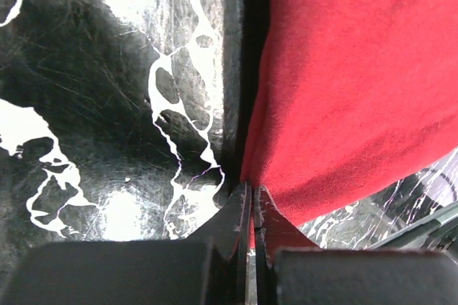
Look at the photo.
the red cloth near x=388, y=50 depth along approach from fingertips:
5 cm
the red cloth left-right relation to gripper:
right
